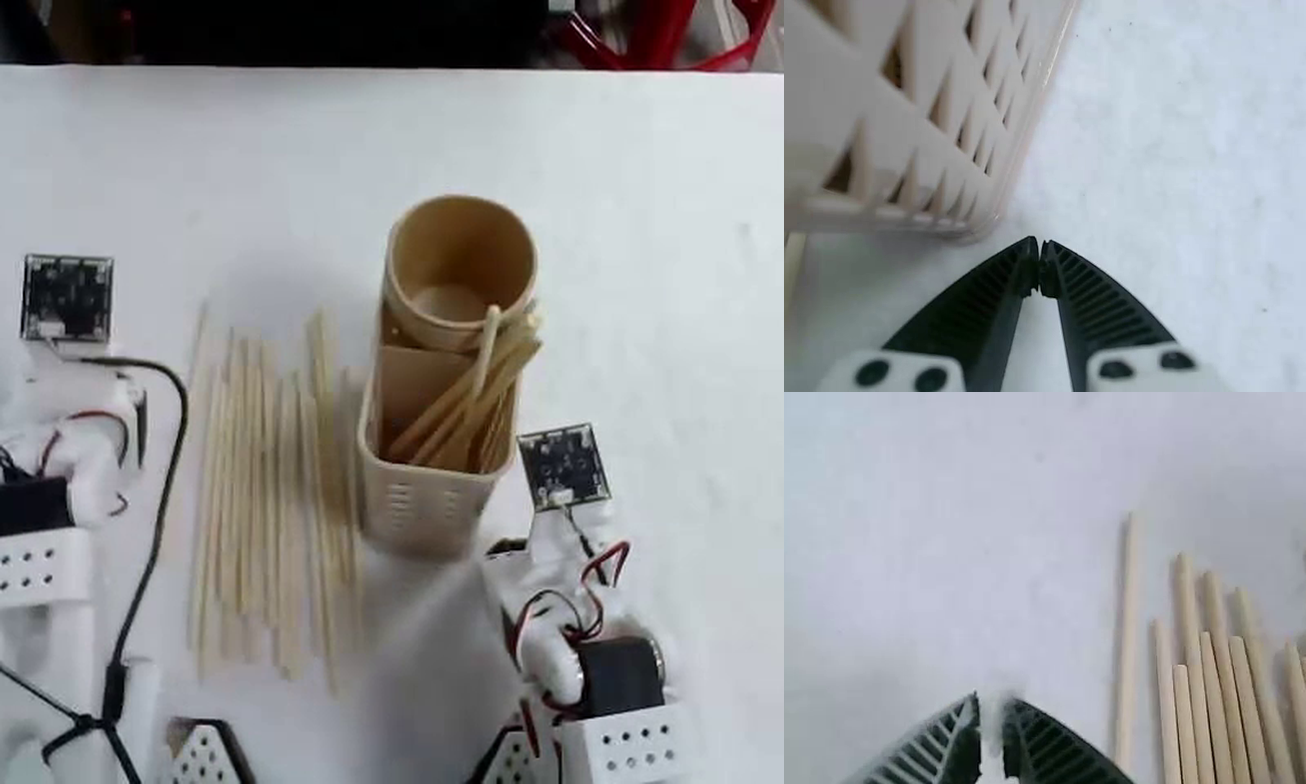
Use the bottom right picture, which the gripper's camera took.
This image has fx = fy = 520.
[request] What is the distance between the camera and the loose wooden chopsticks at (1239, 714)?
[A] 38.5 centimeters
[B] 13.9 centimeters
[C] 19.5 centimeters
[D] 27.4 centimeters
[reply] [C]
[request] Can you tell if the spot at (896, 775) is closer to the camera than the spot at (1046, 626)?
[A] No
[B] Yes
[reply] [B]
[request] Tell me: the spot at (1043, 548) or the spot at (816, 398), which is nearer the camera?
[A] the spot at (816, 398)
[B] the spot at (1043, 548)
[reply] [B]
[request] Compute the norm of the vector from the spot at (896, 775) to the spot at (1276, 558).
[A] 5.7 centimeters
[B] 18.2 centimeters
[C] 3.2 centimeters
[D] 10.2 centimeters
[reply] [B]
